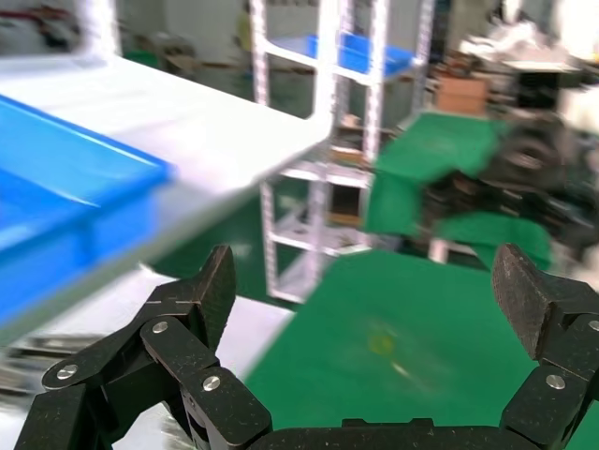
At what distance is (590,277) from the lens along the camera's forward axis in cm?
176.8

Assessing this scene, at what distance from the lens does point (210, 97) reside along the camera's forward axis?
731 mm

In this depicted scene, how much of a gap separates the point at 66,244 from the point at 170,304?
18.6cm

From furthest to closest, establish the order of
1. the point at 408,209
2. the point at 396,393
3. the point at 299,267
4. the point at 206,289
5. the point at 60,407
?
1. the point at 299,267
2. the point at 408,209
3. the point at 396,393
4. the point at 206,289
5. the point at 60,407

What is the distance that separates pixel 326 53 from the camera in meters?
0.619

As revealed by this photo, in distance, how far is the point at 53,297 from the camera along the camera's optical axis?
0.276 meters

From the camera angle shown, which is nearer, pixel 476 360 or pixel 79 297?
pixel 79 297

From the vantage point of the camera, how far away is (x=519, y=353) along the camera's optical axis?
0.602 meters

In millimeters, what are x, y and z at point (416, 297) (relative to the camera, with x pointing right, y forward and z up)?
(214, 722, -132)

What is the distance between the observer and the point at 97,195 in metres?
0.286

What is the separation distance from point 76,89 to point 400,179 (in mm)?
962

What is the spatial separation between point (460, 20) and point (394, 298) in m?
4.228

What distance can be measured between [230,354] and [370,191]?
831 millimetres

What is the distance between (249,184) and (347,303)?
0.334m

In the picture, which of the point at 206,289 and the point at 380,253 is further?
the point at 380,253

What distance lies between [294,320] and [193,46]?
6.041 metres

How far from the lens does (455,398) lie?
0.530 metres

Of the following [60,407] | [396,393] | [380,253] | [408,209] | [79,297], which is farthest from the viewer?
[408,209]

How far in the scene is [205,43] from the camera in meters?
5.845

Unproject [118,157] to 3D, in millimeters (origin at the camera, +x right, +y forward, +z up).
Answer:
(-149, 352, 56)

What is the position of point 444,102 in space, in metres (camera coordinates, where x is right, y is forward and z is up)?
(1.102, 3.018, 0.929)

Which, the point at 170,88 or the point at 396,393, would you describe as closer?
the point at 396,393

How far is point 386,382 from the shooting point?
0.557 m
